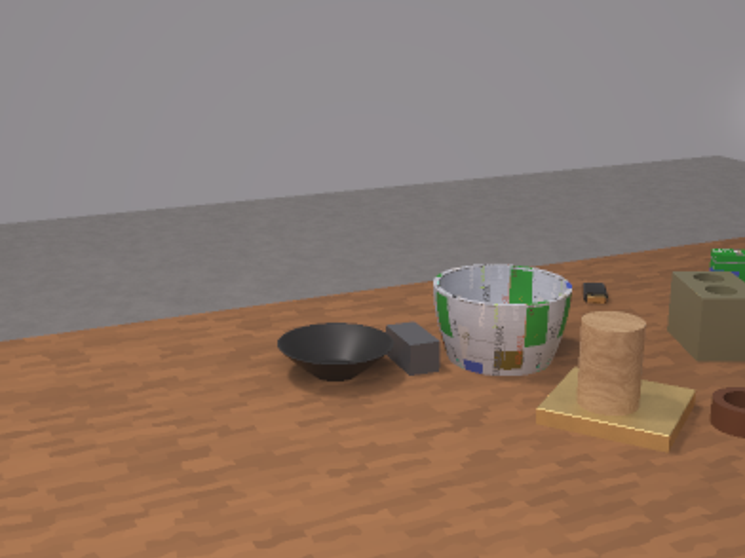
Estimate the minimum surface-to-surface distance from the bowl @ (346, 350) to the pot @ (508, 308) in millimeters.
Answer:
43 mm
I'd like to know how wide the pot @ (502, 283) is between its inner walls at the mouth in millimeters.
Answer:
105 mm
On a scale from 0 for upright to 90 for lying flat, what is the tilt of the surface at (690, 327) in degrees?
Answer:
0°
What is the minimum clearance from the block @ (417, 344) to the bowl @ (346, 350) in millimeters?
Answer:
7 mm
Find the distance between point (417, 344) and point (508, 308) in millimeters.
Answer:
79 mm
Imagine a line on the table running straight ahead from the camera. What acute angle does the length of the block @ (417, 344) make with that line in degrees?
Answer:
22°
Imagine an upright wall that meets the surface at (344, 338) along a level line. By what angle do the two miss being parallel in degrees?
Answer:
48°
